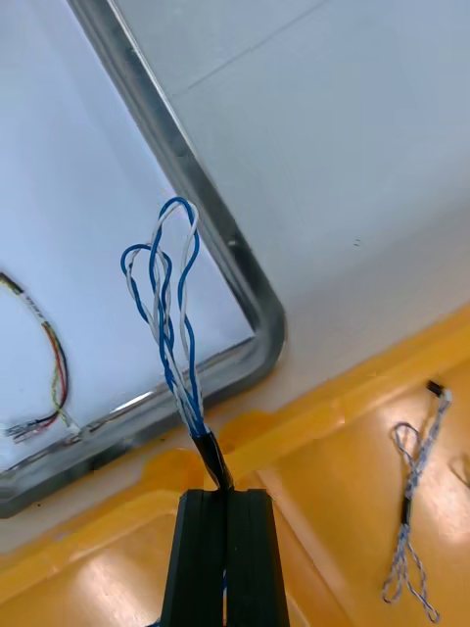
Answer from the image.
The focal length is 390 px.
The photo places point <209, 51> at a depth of 9.4 inches.
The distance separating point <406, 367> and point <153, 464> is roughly 7.2 inches.
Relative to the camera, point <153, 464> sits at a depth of 10.8 inches.
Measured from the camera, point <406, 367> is 7.9 inches away.
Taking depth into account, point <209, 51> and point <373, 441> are 11.1 inches apart.
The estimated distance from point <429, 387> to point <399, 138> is 6.6 inches.
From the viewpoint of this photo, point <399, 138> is 9.6 inches away.
